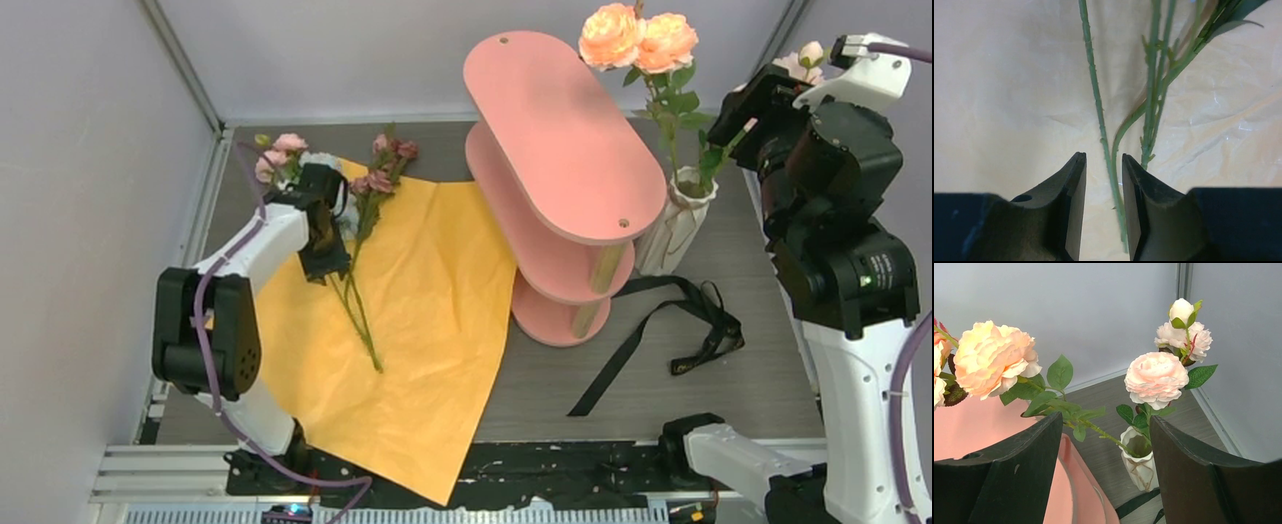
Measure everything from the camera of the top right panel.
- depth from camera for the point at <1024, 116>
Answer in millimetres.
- 186 millimetres
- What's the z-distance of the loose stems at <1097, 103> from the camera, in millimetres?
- 178 millimetres
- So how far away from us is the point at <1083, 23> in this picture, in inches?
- 5.8 inches
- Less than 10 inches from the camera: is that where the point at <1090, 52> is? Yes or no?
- yes
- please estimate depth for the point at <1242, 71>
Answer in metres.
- 0.162 metres
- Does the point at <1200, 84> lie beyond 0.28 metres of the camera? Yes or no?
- no
